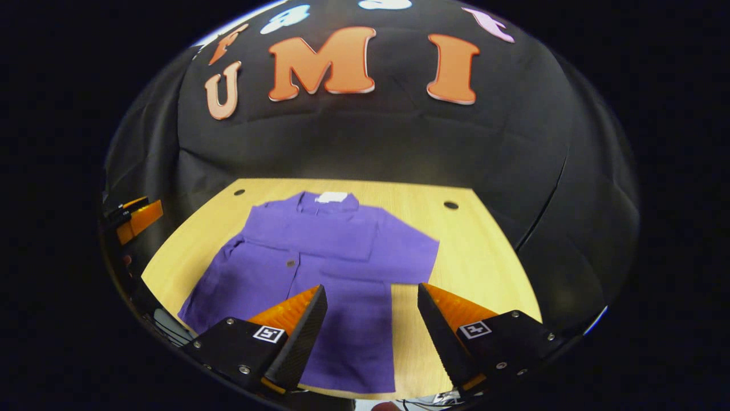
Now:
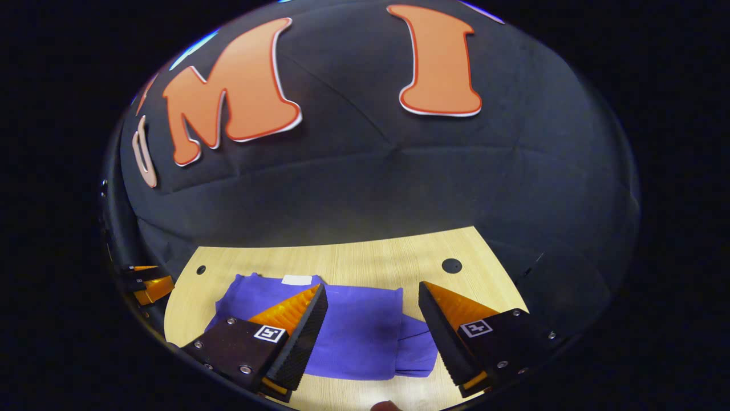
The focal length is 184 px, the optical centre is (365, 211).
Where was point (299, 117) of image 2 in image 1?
[372, 87]
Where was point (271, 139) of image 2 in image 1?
[351, 95]
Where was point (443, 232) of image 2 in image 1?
[447, 188]
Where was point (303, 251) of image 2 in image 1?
[339, 183]
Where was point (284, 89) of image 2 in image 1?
[368, 71]
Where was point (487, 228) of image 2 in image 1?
[482, 193]
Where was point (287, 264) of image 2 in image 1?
[325, 188]
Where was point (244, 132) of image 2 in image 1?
[336, 87]
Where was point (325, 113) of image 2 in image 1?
[386, 88]
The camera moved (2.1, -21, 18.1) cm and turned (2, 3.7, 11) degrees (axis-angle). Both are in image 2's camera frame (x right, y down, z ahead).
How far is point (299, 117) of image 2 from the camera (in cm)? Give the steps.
Same point in image 1: (372, 87)
Lens distortion: too large to triangulate
Depth ≈ 23.6 cm
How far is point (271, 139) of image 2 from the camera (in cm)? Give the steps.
Same point in image 1: (351, 95)
Lens distortion: too large to triangulate
Depth ≈ 25.7 cm
